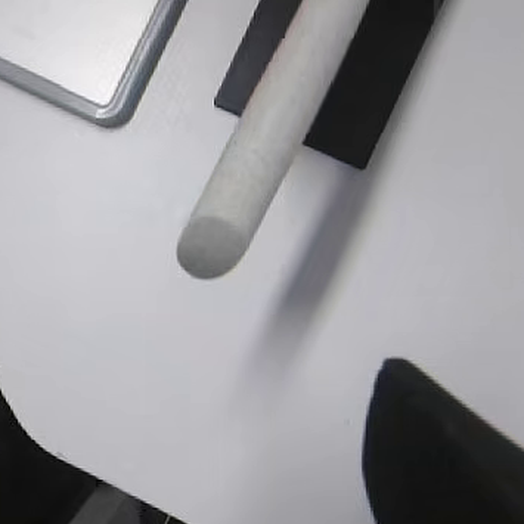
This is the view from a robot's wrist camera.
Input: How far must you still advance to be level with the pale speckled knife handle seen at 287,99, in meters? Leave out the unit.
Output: 0.096
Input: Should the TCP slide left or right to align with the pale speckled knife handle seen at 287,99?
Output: right
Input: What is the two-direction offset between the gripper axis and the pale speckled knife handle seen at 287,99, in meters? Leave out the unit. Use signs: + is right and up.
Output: (0.029, 0.034)
